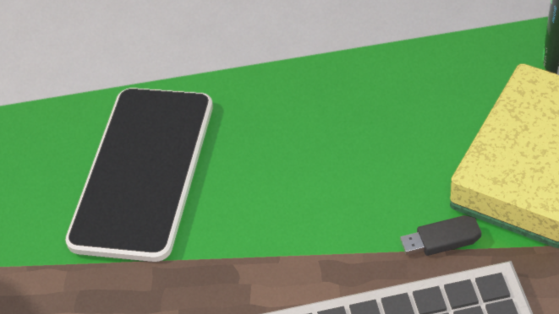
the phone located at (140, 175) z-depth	72.8 cm
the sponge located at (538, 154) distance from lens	68.5 cm
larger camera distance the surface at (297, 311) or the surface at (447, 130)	The surface at (447, 130)
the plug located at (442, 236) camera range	67.5 cm
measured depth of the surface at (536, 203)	66.1 cm
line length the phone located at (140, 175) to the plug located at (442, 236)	20.2 cm
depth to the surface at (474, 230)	67.7 cm
